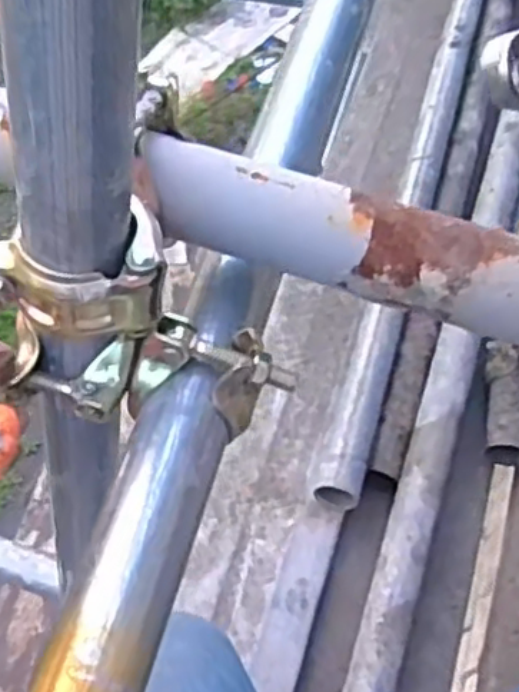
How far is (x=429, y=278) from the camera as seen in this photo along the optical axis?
401mm

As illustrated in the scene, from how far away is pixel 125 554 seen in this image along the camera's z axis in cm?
36.4

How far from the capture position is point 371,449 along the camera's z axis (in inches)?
37.64

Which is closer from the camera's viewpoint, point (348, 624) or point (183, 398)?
point (183, 398)

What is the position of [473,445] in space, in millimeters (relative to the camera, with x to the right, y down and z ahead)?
(233, 113, 990)

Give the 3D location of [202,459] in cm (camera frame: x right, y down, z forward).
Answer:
(-2.8, 5.4, 40.1)

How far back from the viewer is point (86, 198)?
32.4 centimetres

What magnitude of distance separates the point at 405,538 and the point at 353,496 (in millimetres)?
66

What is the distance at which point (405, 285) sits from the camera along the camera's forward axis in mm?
405

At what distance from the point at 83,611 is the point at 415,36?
122.1cm

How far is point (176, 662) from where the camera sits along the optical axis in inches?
25.57

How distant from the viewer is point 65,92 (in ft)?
0.929

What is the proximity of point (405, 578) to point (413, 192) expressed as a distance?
52.6 cm

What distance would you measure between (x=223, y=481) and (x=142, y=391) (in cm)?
53.6

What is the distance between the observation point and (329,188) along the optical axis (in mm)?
410

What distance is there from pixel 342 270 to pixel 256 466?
1.881 feet

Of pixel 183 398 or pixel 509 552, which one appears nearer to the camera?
pixel 183 398

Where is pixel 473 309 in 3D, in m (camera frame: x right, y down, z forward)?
(0.095, -0.016, 0.404)

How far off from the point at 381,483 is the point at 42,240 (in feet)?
2.222

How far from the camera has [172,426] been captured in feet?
1.306
